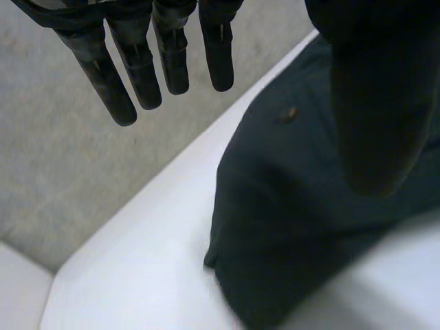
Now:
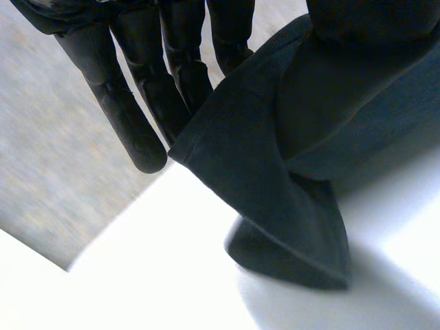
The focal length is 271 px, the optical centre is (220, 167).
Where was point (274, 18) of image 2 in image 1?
[260, 35]
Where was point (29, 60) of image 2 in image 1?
[23, 65]
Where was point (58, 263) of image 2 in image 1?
[47, 268]
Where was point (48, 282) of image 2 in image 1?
[35, 286]
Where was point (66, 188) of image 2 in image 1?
[55, 191]
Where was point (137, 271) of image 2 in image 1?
[134, 270]
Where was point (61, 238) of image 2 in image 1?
[48, 242]
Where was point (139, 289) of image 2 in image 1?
[137, 285]
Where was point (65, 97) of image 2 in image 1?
[58, 102]
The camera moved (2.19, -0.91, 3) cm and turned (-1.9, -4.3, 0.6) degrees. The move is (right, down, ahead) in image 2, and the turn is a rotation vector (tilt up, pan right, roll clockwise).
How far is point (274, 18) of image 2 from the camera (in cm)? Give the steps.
Same point in image 1: (260, 35)
Lens distortion: small
With the camera's turn undone = (260, 35) rotated by (1.9, 4.3, -0.6) degrees = (280, 21)
Parallax in x = 280 − 274 = 6 px, too small to triangulate
Depth ≈ 69.0 cm
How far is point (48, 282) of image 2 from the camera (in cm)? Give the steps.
Same point in image 1: (35, 286)
Lens distortion: small
With the camera's turn undone = (35, 286) rotated by (1.9, 4.3, -0.6) degrees = (67, 272)
Parallax in x = 67 − 48 = 19 px
Pixels from centre = 67 − 220 = -153 px
Depth = (focal length × move right − pixels from centre × move ahead) / parallax = (271 × 2.19 − (-153) × 3) / 19 = (593.49 − (-459)) / 19 = 1052.49 / 19 = 55.4 cm
